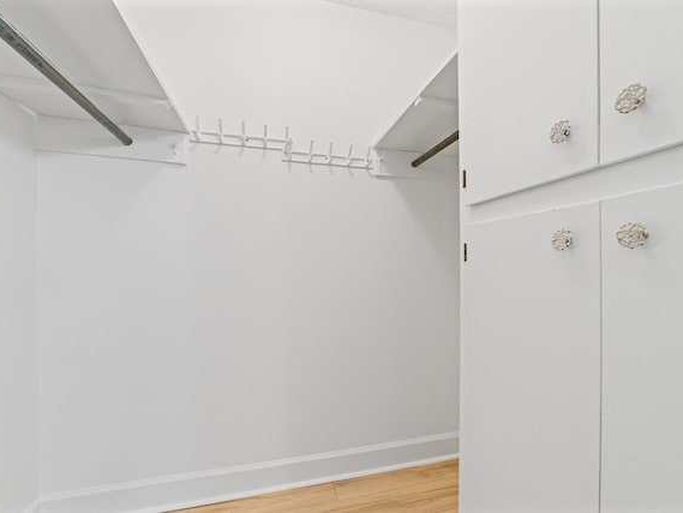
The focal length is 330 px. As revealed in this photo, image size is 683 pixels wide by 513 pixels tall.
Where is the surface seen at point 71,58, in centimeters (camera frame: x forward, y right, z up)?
(108, -87, 64)

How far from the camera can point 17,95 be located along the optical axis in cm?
124

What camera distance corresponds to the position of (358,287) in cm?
183

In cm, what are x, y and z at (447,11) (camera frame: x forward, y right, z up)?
(192, 63, 145)

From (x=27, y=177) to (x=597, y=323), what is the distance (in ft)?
6.49

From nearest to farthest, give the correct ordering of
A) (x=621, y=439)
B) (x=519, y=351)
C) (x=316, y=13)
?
(x=621, y=439) < (x=519, y=351) < (x=316, y=13)

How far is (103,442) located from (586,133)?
205 centimetres

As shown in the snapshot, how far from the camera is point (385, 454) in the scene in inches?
71.4

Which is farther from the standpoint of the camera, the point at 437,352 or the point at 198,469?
the point at 437,352

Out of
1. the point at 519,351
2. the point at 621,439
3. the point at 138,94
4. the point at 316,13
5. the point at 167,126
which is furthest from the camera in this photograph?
the point at 316,13

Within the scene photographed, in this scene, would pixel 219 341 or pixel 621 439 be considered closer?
pixel 621 439

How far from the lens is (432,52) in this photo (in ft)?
6.65

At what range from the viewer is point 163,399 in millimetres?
1541

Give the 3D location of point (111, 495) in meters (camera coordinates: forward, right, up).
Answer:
(1.46, -1.01, -1.05)

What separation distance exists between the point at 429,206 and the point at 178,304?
4.83ft

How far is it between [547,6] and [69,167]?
1.82m

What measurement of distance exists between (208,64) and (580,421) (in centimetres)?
201

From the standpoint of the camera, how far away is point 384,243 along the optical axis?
1883 millimetres

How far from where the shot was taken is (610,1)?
59 cm

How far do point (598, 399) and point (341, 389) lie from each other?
1.34 meters

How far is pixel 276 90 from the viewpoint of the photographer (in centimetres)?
175

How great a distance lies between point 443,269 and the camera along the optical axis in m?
1.98

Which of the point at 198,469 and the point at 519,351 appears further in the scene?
the point at 198,469
